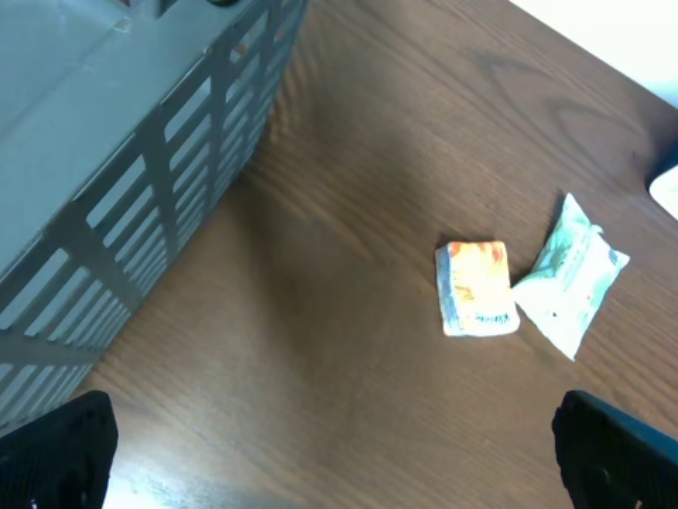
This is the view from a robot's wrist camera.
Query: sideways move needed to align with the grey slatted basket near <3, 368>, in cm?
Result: left by 11.0 cm
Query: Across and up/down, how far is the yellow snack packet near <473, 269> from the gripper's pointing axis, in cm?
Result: right by 11.5 cm and down by 10.0 cm
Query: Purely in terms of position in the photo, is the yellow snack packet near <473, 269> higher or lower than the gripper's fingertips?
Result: higher
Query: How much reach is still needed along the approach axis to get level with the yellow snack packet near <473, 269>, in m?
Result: 0.256 m
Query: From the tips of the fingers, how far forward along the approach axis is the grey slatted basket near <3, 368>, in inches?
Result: 2.0 in
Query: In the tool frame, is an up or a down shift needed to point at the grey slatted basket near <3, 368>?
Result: down
